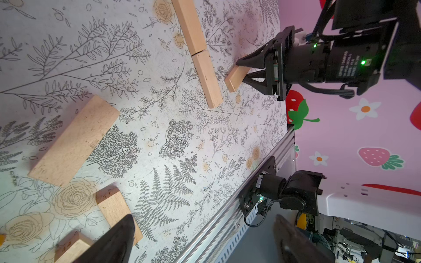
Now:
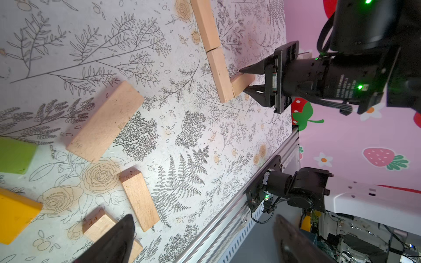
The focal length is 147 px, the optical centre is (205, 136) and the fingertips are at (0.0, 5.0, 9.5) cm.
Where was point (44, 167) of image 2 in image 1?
[5, 195]
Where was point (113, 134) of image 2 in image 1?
[84, 154]
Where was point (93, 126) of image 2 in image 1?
[60, 147]
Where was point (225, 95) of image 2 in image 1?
[213, 100]
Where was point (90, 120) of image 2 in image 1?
[57, 141]
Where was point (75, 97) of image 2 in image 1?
[37, 116]
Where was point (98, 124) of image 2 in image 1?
[66, 145]
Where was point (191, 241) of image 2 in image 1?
[180, 253]
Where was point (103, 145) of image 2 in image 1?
[73, 167]
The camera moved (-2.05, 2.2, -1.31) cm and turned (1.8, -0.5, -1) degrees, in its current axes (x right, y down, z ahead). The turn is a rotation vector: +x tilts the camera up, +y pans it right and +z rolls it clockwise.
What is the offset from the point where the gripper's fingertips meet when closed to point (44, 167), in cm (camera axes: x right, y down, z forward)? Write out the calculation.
In image 1: (5, 195)
Lens distortion: small
Corrected for the turn = (5, 195) rotated by (-1.8, 0.5, 1) degrees = (5, 196)
Parallax in x = 5 - 44 = -39 px
Pixels from centre = 5 - 205 = -200 px
Depth = (focal length * move right - pixels from centre * move ahead) / parallax = (147 * (-2.05) - (-200) * (-1.31)) / (-39) = (-301.35 - 262) / (-39) = -563.35 / (-39) = 14.4 cm
Right of the camera ≈ -15.8 cm
Down from the camera ≈ 2.8 cm
From the fingertips = (right, down, depth) - fingertips = (-15.8, 2.8, 14.4) - (0.0, 5.0, 9.5) = (-15.8, -2.2, 4.9) cm
Between the fingers? no
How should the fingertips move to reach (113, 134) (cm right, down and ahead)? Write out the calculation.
In image 1: (84, 154)
Lens distortion: small
Corrected for the turn = (84, 154) rotated by (-1.8, 0.5, 1) degrees = (85, 156)
Parallax in x = 85 - 113 = -28 px
Pixels from centre = 85 - 205 = -120 px
Depth = (focal length * move right - pixels from centre * move ahead) / parallax = (147 * (-2.05) - (-120) * (-1.31)) / (-28) = (-301.35 - 157.2) / (-28) = -458.55 / (-28) = 16.4 cm
Right of the camera = (x - centre x) * depth / focal length = (113 - 205) * 16.4 / 147 = -10.3 cm
Down from the camera = (y - centre y) * depth / focal length = (134 - 136) * 16.4 / 147 = -0.2 cm
From the fingertips = (right, down, depth) - fingertips = (-10.3, -0.2, 16.4) - (0.0, 5.0, 9.5) = (-10.3, -5.2, 6.9) cm
Between the fingers? no
